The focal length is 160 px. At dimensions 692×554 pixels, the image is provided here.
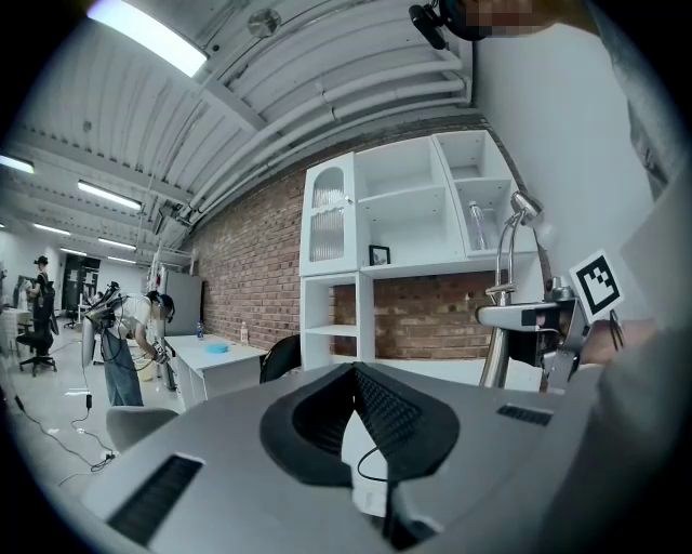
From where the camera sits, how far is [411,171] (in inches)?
31.46

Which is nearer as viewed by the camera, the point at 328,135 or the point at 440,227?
the point at 440,227

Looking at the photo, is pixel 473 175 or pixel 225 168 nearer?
pixel 473 175

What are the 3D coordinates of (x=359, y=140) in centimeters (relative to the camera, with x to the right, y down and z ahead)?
(10.3, -115.9, 112.2)

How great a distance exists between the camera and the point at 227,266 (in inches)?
61.61

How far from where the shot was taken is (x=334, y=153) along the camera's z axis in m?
1.199

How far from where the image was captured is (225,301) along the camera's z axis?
1504mm

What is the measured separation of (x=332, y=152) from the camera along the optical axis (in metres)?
1.211

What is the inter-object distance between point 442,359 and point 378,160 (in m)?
1.097

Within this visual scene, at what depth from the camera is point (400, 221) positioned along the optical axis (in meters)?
0.830

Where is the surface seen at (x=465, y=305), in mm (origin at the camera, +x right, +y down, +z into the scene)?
(593, 136, 711)

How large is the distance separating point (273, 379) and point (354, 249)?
62.3 centimetres

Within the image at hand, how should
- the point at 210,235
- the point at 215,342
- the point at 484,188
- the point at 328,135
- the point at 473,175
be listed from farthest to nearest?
the point at 210,235
the point at 215,342
the point at 328,135
the point at 473,175
the point at 484,188

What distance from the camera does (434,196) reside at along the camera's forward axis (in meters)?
0.614

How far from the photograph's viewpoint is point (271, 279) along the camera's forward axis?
124.0 centimetres

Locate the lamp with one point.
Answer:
(505, 271)

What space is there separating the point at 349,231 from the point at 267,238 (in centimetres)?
99.0

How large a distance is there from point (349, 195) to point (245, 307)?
1303 mm
